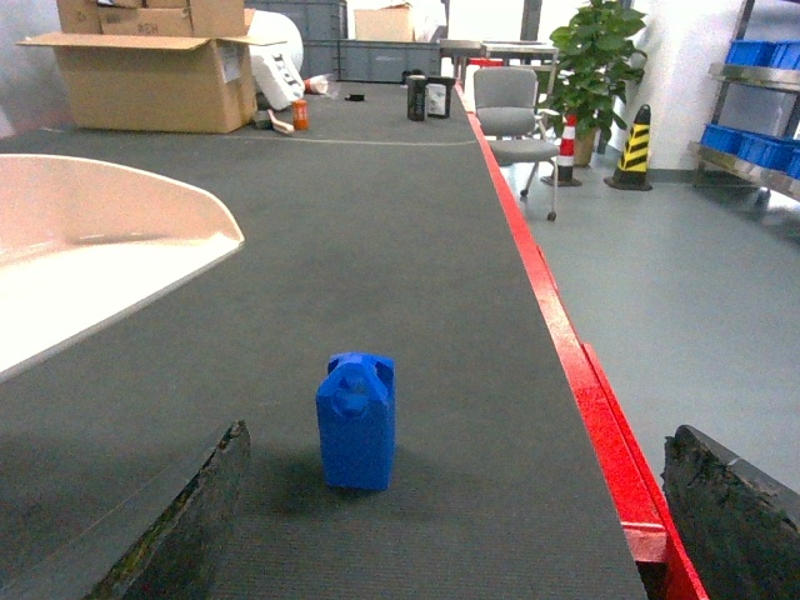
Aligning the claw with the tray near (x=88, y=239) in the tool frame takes 246 millimetres to the left and 65 millimetres down.
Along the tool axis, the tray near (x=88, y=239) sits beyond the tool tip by 255 millimetres.
